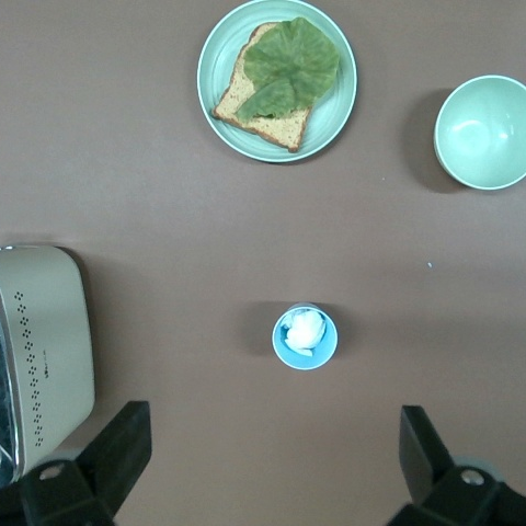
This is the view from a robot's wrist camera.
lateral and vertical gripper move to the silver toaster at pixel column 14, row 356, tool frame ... 27.6 cm to the left, 4.8 cm down.
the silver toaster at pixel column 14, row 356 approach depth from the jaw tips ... 25.0 cm.
